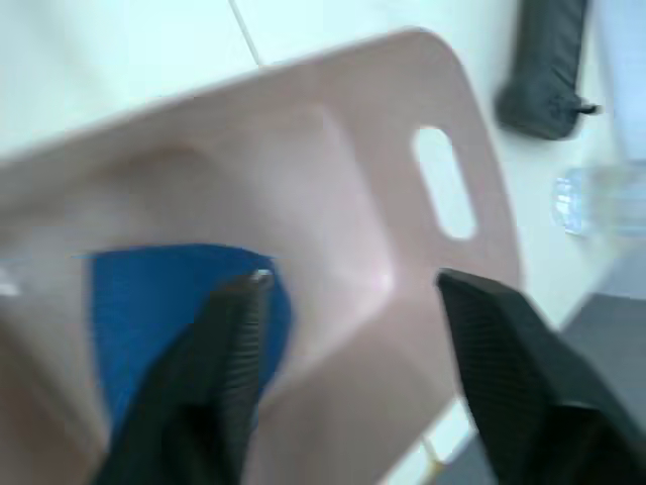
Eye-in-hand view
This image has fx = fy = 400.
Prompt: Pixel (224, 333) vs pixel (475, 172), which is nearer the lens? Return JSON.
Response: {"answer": "pixel (224, 333)"}

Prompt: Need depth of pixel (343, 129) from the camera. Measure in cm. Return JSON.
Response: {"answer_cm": 23.7}

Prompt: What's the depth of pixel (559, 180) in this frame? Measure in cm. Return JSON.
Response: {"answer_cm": 39.1}

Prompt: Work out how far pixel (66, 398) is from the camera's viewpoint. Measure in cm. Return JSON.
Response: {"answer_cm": 17.2}

